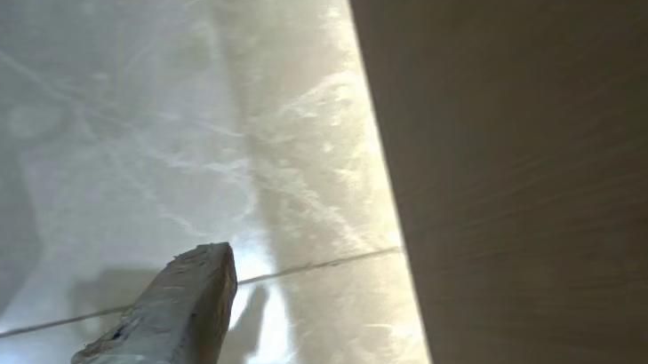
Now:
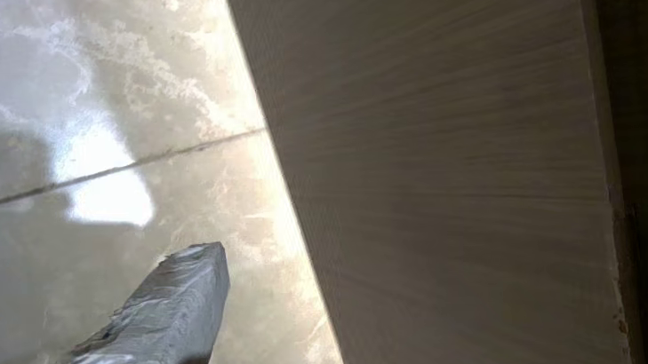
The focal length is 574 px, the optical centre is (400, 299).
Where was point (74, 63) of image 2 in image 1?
[244, 191]
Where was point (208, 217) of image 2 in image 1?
[334, 324]
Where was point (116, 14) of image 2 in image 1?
[282, 154]
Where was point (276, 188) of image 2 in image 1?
[396, 302]
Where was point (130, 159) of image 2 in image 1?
[276, 269]
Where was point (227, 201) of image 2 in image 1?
[352, 311]
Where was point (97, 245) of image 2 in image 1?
[239, 340]
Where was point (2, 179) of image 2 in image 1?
hidden
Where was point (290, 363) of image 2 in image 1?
out of view
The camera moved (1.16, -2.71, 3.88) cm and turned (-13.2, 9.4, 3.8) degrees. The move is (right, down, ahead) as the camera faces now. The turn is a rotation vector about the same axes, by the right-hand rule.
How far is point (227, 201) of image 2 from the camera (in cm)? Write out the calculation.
Same point in image 1: (352, 311)
Lens distortion: small
Without the rotation = (352, 311) rotated by (13.2, -9.4, -3.8) degrees = (249, 182)
Disparity in x = 249 - 227 = 22 px
Pixels from centre = 249 - 400 = -151 px
Depth = (focal length * move right - pixels from centre * move ahead) / disparity = (574 * 1.16 - (-151) * 3.88) / 22 = (665.84 - (-585.88)) / 22 = 1251.72 / 22 = 56.9 cm
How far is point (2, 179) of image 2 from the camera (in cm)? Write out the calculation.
Same point in image 1: hidden, so can't triangulate
Depth by eye ~ 46.7 cm
